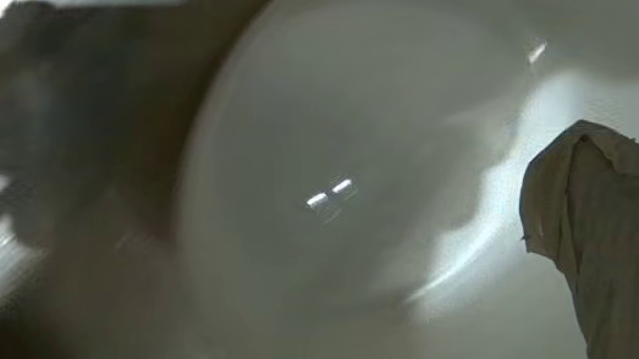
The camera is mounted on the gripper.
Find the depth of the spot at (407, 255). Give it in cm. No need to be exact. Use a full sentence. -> The range from the camera to the spot at (407, 255) is 23 cm.
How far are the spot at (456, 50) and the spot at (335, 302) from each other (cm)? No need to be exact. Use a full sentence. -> The real-world distance between the spot at (456, 50) and the spot at (335, 302) is approximately 8 cm.
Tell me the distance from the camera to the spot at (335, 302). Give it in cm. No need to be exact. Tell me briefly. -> The depth of the spot at (335, 302) is 23 cm.
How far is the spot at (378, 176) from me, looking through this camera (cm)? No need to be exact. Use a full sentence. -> Relative to the camera, the spot at (378, 176) sits at a depth of 22 cm.
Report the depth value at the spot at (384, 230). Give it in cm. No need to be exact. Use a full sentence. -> The camera is separated from the spot at (384, 230) by 23 cm.
